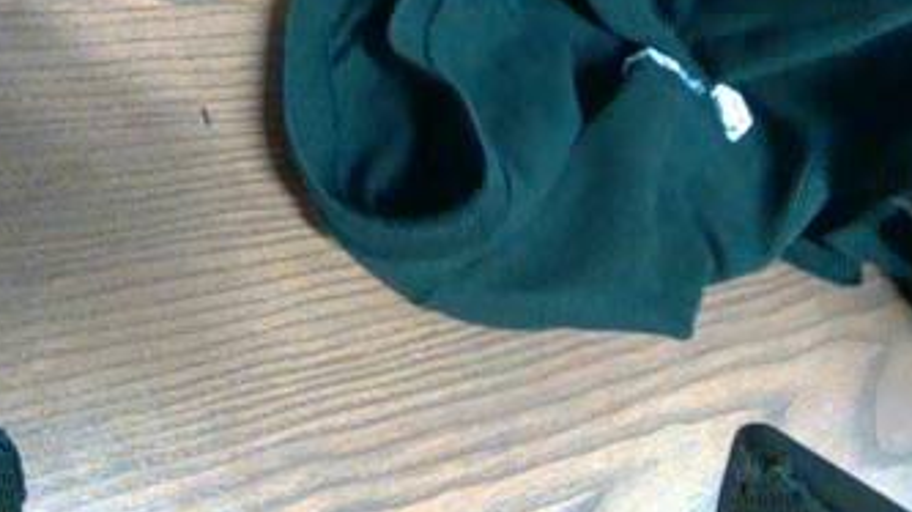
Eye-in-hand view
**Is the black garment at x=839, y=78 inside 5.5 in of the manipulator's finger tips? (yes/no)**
no

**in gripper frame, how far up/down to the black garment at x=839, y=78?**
down by 2.2 in

